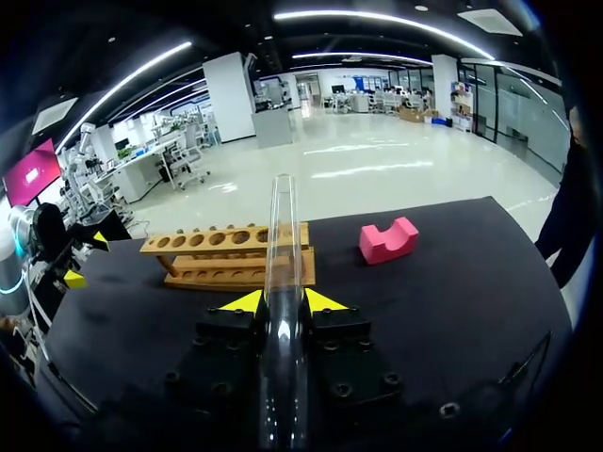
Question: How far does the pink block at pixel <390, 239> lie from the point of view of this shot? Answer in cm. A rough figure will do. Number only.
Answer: 26

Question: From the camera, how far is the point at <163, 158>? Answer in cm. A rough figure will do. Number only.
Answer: 273

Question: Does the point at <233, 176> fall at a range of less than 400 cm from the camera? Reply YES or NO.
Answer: YES.

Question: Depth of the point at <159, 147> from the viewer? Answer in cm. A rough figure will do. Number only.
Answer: 278

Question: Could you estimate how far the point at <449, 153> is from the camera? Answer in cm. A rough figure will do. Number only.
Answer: 263

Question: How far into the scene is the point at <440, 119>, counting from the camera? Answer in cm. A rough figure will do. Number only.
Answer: 407

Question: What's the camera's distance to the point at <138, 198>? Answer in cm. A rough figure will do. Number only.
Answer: 288

